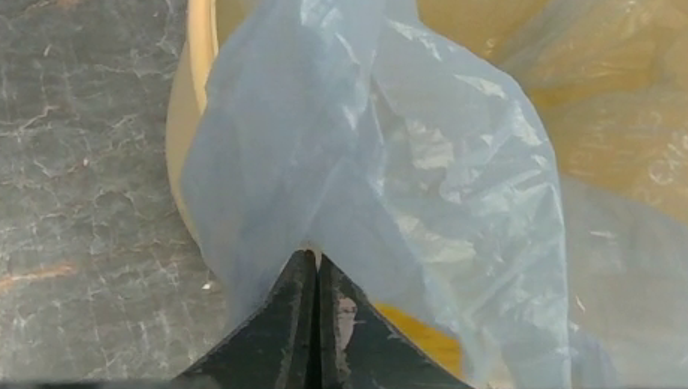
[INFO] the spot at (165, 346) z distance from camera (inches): 15.5
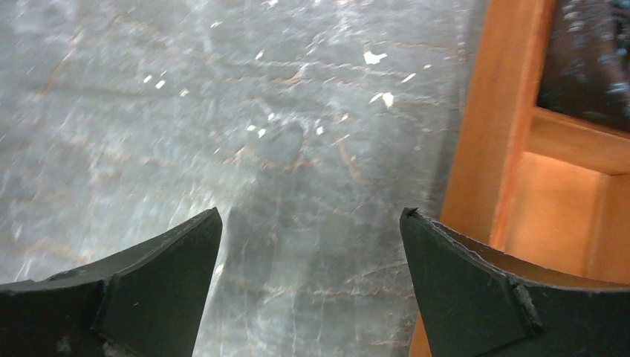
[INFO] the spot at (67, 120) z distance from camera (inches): 6.6
